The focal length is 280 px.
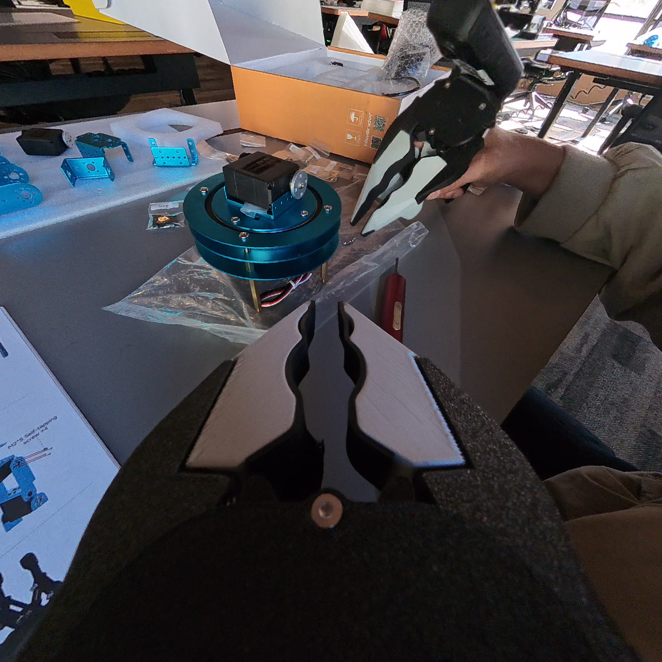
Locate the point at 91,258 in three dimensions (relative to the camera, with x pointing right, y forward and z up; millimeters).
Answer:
(-233, 271, 70)

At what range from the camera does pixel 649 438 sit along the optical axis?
39.64 inches

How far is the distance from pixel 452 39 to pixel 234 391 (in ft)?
0.886

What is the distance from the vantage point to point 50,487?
0.512 feet

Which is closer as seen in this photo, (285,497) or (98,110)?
(285,497)

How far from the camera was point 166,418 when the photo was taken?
0.242ft

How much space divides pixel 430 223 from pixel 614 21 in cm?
663.3

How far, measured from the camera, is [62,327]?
220 millimetres

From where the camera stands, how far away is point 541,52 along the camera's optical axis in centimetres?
281.5

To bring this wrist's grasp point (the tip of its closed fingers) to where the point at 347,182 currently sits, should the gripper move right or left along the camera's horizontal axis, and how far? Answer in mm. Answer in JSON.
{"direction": "right", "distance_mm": 24}

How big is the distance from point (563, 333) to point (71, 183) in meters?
0.559

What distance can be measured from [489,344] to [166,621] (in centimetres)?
26.1

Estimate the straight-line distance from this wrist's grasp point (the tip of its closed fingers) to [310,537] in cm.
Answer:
11.6

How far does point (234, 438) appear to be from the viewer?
0.068 m

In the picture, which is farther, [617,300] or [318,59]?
[318,59]

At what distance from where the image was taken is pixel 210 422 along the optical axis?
7.3cm

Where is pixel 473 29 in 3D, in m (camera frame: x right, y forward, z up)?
(0.095, 0.185, 0.201)

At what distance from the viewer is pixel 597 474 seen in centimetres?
30.8

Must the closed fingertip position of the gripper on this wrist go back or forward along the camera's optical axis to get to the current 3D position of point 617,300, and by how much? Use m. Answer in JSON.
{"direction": "forward", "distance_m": 0.184}

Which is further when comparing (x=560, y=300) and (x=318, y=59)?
(x=318, y=59)

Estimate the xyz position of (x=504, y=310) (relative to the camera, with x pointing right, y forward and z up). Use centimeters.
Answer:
(16.9, 27.0, 2.0)

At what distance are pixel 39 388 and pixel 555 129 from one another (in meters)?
4.832

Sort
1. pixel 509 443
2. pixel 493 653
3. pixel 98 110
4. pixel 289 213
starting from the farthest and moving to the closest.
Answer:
pixel 98 110
pixel 289 213
pixel 509 443
pixel 493 653

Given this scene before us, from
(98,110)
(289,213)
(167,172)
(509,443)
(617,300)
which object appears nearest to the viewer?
(509,443)

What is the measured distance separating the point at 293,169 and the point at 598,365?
1566 mm

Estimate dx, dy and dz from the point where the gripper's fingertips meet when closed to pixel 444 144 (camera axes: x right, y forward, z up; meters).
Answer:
(0.108, 0.111, 0.162)

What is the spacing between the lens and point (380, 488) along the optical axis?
0.244ft
